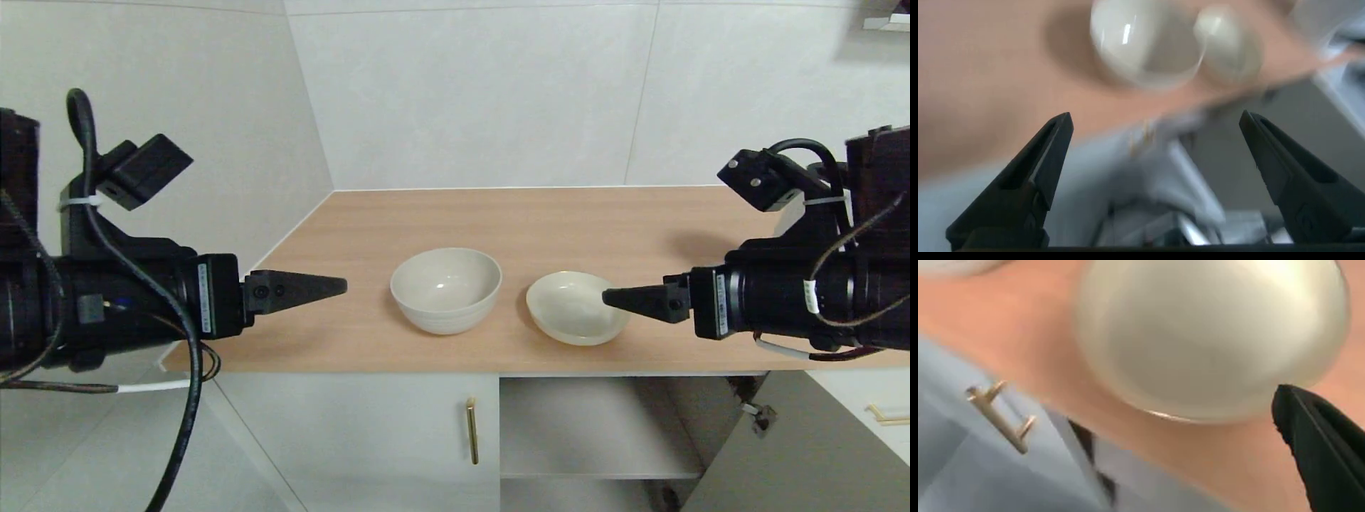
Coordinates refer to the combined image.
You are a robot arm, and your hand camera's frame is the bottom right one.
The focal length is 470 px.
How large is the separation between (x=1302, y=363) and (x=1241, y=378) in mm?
31

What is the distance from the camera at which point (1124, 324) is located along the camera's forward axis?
0.29m

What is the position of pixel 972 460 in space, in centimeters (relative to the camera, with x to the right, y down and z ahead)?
(-40.0, 17.7, 107.4)

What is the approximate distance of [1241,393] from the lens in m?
0.27

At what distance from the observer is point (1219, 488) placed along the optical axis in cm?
25.2

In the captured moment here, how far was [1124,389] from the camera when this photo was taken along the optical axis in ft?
0.88

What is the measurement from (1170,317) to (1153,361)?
29 millimetres

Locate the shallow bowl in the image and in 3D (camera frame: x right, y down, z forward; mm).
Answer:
[1215,300], at (42, -49, 291)

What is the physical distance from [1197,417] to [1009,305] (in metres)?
0.15

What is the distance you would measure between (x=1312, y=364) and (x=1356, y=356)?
38 millimetres

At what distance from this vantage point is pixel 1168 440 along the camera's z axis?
0.27 meters

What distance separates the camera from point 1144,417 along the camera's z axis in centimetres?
27.2

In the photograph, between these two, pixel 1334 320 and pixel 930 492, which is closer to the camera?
pixel 1334 320

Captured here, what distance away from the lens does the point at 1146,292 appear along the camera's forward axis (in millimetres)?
296

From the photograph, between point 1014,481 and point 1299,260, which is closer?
point 1299,260

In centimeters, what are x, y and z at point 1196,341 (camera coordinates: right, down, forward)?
(3.0, -2.5, 28.5)

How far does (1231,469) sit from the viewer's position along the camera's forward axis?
0.840 feet
